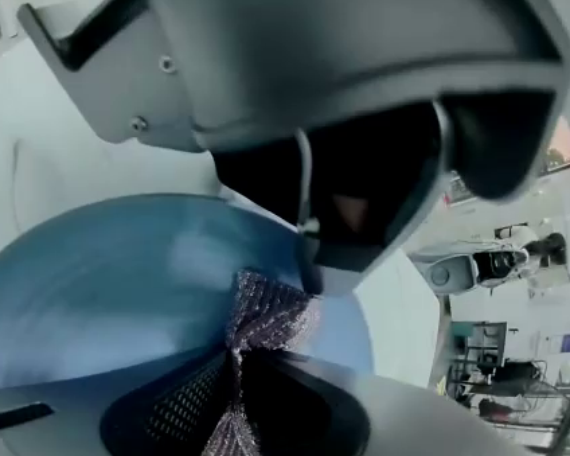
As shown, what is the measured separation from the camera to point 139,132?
0.195 ft

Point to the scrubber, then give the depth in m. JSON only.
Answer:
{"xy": [268, 310], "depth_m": 0.098}

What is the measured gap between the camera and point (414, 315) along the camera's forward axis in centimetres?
28.2

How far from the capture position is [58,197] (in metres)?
0.064

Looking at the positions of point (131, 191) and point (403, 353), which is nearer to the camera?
point (131, 191)

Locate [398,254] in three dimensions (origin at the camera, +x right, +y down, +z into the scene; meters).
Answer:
(0.163, 0.035, 0.281)

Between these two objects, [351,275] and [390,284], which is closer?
[351,275]

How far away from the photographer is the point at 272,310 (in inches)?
3.90

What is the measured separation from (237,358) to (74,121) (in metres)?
0.161

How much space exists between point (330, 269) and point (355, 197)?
4.0 cm

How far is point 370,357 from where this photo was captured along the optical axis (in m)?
0.134

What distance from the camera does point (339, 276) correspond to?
10.2 cm

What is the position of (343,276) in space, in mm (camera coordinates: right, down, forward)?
(30, 24, 101)

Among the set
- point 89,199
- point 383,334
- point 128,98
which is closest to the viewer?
point 128,98

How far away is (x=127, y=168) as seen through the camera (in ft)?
0.298

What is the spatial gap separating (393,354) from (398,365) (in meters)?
0.028

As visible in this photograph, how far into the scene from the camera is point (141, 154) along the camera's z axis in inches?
3.85

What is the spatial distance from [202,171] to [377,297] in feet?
0.717
